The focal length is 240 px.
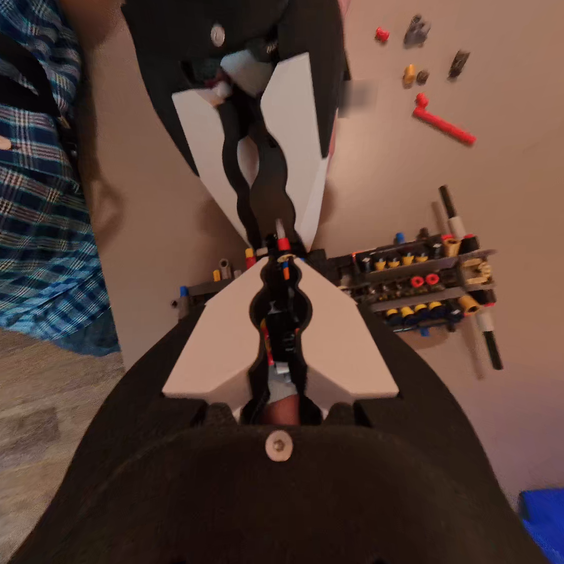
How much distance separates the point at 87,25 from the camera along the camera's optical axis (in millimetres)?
221

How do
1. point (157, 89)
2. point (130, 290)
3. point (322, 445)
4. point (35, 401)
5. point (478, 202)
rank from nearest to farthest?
point (322, 445)
point (157, 89)
point (478, 202)
point (130, 290)
point (35, 401)

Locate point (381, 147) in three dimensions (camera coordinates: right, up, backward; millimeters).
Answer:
(74, 101, -177)

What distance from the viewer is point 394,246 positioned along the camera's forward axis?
0.144 metres

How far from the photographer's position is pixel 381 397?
6.3 cm

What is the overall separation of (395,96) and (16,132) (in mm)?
268

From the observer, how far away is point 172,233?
0.639 feet

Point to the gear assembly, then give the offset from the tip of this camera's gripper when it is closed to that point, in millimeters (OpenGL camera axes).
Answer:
(421, 283), offset (79, -16, 17)

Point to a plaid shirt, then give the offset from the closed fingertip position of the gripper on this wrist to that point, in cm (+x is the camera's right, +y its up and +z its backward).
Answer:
[36, 213], offset (-18.1, 3.5, -2.2)

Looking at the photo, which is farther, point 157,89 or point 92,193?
point 92,193

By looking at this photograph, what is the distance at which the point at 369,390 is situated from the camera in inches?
2.53

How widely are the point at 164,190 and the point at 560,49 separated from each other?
0.306 metres

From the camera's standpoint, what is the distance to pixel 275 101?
108 millimetres

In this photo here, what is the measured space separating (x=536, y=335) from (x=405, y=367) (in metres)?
0.152

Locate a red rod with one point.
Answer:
[442,128]

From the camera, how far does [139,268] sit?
0.197 m

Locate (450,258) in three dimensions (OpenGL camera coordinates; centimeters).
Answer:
(9.5, 1.3, -13.4)

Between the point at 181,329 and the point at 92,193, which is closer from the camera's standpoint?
the point at 181,329

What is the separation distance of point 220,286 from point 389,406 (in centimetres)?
13.6

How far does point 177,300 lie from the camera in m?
0.172
